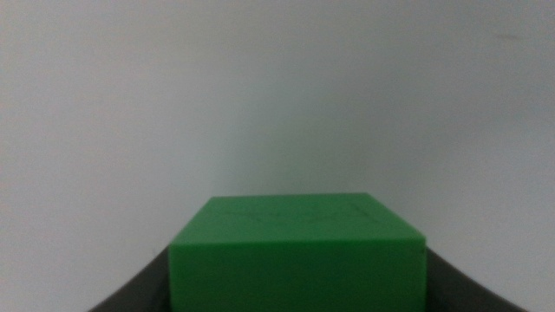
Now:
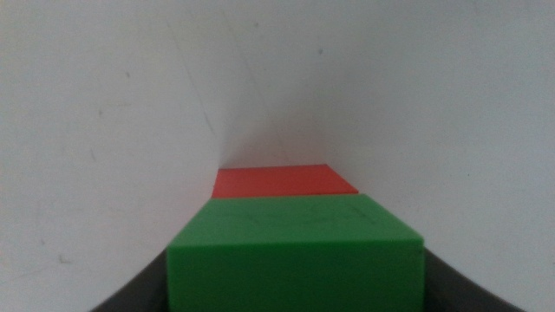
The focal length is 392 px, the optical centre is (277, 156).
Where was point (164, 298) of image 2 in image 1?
on the gripper
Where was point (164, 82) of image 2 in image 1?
out of view
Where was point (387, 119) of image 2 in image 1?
out of view
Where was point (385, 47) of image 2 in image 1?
out of view
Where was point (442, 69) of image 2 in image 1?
out of view
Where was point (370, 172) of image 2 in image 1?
out of view
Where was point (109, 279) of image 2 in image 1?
out of view
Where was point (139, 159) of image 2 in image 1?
out of view
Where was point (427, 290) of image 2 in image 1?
on the gripper
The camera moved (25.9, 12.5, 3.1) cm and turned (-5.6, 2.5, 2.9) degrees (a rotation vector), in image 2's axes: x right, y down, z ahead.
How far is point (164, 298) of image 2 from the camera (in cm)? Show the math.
In image 1: it moves with the camera, so can't triangulate
Depth by eye ≈ 8.3 cm
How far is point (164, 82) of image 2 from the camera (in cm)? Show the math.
In image 1: out of view, so can't triangulate
Depth by eye ≈ 16.7 cm
